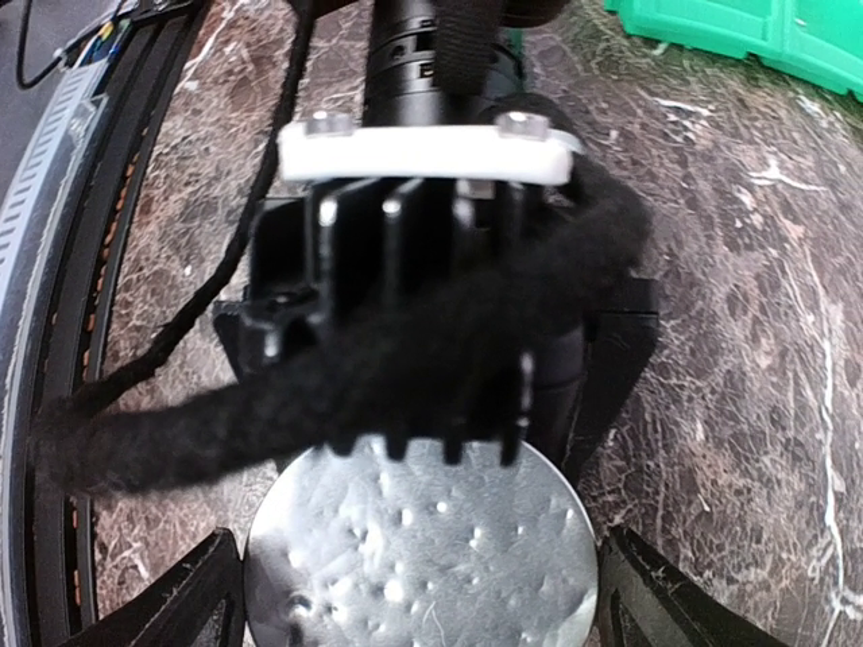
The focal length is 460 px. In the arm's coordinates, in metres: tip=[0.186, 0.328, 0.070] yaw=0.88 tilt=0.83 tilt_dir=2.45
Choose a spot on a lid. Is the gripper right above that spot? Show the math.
Lid: pixel (421, 558)
Going straight down, the gripper lands at: (420, 559)
Offset right in the image ≈ 0.000 m
Offset up in the image ≈ 0.000 m
Image right, in the arm's axes = (cos(yaw), sin(yaw)) = (cos(0.88), sin(0.88)) = (0.637, 0.771)
Image up, in the arm's axes = (-sin(yaw), cos(yaw)) = (-0.771, 0.637)
Move = offset right × image right + offset up × image up = 0.000 × (0.637, 0.771) + 0.000 × (-0.771, 0.637) = (0.000, 0.000) m
Goal = tip + move = (0.186, 0.328) + (0.000, 0.000) = (0.186, 0.328) m
Length of the move = √(0.000² + 0.000²) = 0.000 m
Lined up (within 0.02 m)? 0.000 < 0.02, so yes
